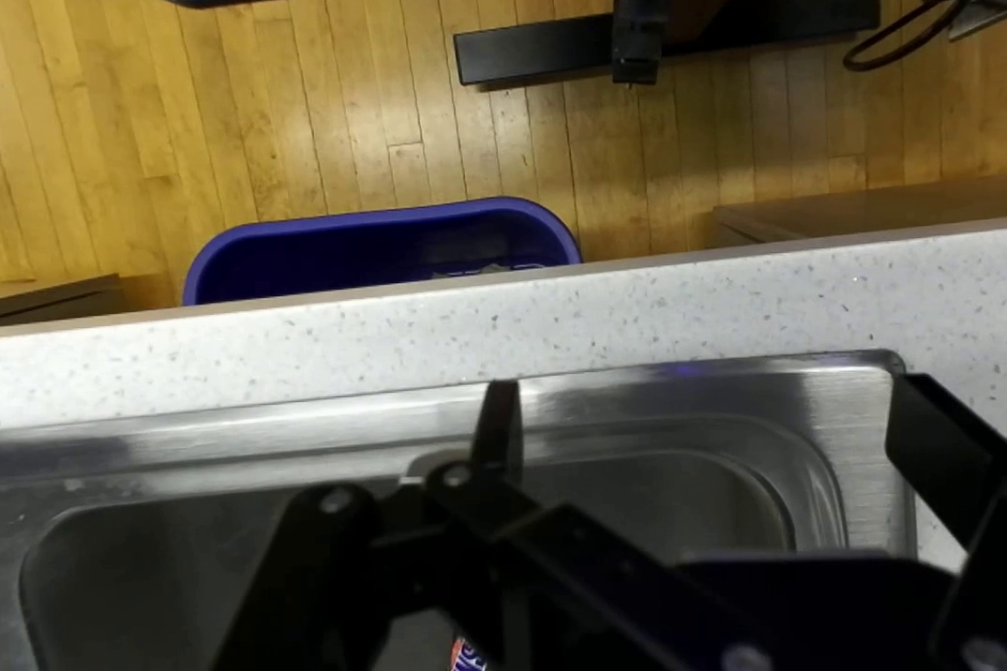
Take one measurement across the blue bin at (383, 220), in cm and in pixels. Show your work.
True span: about 36.0 cm
Opposite edges: (190, 268), (567, 227)
Span in the image = sqrt((567 - 190)^2 + (268 - 227)^2) = 379 px
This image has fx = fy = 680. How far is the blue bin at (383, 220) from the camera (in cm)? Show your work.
Depth = focal length * true span / span in the image = 680 * 36.0 / 379 = 64.6 cm
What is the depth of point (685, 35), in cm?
89.9
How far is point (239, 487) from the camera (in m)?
0.30
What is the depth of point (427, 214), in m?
0.63
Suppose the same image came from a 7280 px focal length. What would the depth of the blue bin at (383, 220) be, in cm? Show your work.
Depth = focal length * true span / span in the image = 7280 * 36.0 / 379 = 691.5 cm
